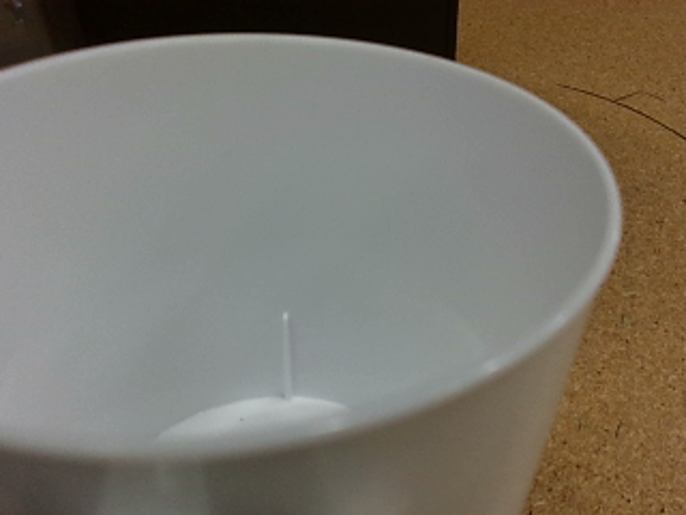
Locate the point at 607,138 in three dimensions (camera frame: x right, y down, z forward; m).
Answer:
(0.148, -0.069, 0.386)

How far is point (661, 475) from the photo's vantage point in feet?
0.727

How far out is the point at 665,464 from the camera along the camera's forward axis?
0.225 meters

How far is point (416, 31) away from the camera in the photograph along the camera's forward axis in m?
0.249

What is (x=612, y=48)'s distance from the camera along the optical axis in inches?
18.76

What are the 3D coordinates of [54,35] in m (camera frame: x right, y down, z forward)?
(-0.115, -0.085, 0.254)

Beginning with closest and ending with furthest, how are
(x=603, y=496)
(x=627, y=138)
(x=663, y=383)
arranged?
(x=603, y=496), (x=663, y=383), (x=627, y=138)

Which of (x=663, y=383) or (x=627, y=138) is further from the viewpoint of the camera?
(x=627, y=138)

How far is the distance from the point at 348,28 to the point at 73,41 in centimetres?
11.0

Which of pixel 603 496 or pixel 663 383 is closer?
pixel 603 496

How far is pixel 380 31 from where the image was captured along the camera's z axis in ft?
0.793

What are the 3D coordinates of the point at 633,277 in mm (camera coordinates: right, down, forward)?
(125, 9, 295)

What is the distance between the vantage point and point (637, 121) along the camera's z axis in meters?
0.398

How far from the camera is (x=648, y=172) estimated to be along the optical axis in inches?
14.03

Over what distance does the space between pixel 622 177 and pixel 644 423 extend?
0.530 feet

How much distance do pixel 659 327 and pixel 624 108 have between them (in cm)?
18.9

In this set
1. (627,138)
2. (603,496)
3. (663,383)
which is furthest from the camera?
(627,138)

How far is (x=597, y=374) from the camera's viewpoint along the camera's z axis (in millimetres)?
255

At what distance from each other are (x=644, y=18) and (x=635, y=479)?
413 millimetres

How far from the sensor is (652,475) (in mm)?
222

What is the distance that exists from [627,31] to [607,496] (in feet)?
1.293

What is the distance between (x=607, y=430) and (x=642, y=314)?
0.208 ft
